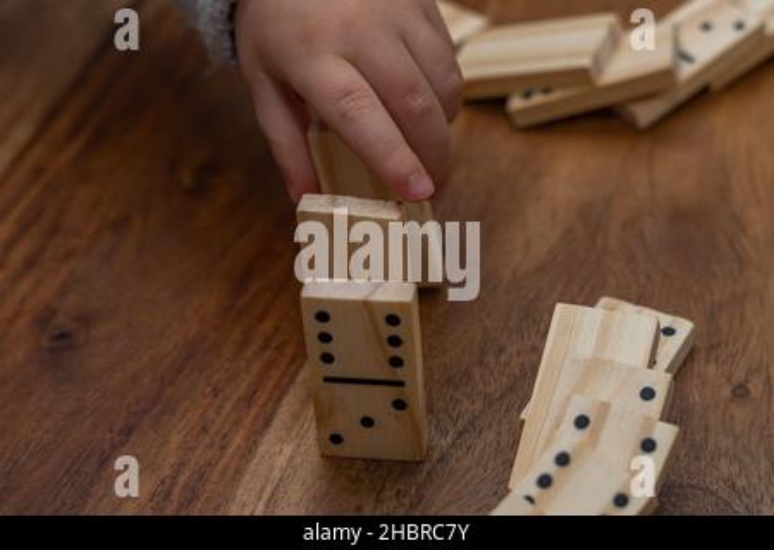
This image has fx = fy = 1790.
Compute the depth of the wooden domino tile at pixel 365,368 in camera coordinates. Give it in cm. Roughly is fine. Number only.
52
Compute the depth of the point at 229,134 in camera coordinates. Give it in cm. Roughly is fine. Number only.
68
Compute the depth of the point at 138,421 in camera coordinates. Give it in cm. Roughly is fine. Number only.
55
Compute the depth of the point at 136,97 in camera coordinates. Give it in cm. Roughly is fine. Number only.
69
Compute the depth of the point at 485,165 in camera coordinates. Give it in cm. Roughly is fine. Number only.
65
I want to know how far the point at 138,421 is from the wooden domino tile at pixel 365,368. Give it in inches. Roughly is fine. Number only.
3
